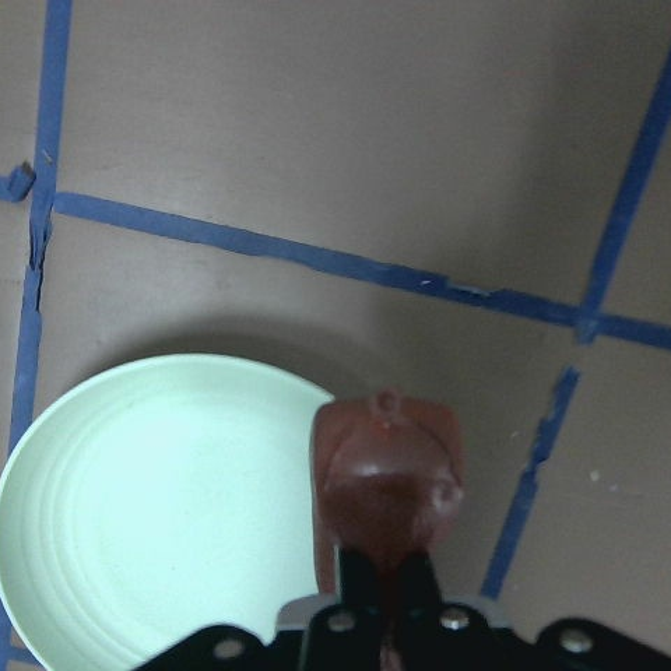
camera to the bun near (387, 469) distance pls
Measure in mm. 139 mm.
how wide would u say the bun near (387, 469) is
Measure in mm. 33 mm.
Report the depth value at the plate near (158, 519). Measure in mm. 312 mm.
